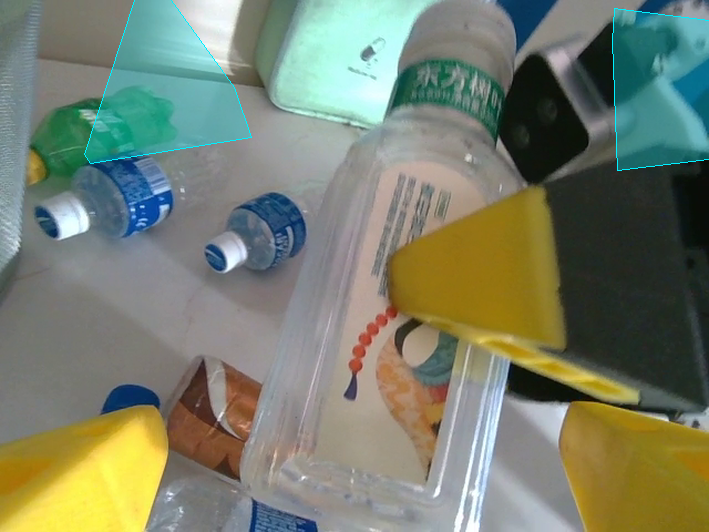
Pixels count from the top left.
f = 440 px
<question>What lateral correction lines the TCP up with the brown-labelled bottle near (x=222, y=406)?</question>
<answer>8.1 centimeters left</answer>
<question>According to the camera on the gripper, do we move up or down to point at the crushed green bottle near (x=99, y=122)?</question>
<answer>up</answer>
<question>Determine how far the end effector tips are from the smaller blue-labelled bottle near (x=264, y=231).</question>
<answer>30.3 centimeters</answer>
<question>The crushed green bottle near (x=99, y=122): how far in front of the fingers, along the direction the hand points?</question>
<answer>30.7 centimeters</answer>
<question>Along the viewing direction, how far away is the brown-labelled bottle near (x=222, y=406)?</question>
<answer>25.6 centimeters</answer>
